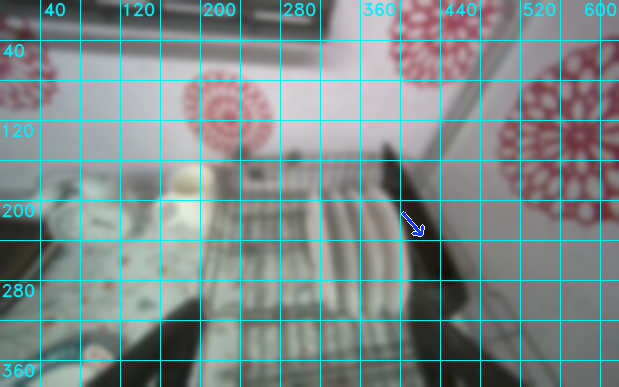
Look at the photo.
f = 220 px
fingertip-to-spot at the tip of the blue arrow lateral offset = 13.3 cm to the right
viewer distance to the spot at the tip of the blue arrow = 25.5 cm
